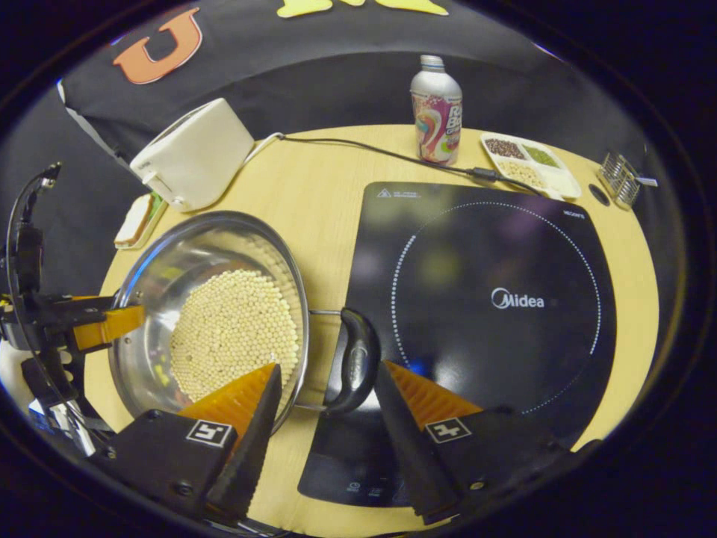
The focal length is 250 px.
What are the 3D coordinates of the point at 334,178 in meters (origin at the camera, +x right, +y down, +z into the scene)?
(-0.032, -0.151, 0.328)

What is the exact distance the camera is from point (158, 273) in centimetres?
20.5

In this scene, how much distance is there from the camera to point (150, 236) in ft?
1.141

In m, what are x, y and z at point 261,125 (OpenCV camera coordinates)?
(-0.217, -0.400, 0.444)

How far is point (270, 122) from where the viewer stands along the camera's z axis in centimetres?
44.0

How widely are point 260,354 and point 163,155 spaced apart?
1.075 ft

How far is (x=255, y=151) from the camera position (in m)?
0.404

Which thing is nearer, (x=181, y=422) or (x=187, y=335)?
(x=181, y=422)

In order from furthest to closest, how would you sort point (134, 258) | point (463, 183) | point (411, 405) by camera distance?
1. point (134, 258)
2. point (463, 183)
3. point (411, 405)

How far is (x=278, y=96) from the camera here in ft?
1.202

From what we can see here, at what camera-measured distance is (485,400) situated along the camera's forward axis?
12.8 centimetres

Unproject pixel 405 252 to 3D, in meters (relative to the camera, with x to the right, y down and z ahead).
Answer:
(0.041, -0.016, 0.201)

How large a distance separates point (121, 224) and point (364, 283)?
0.634m

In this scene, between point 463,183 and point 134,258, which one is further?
point 134,258

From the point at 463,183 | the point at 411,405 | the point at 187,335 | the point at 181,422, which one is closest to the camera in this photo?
the point at 181,422

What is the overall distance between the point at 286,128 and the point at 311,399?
0.598 meters

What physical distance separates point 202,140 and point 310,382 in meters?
0.406

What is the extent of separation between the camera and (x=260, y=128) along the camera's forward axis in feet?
1.489

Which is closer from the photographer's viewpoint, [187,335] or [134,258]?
[187,335]

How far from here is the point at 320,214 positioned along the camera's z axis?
0.295 m

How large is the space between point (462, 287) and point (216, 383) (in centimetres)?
24.5

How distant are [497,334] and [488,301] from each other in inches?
1.15

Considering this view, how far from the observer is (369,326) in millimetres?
169
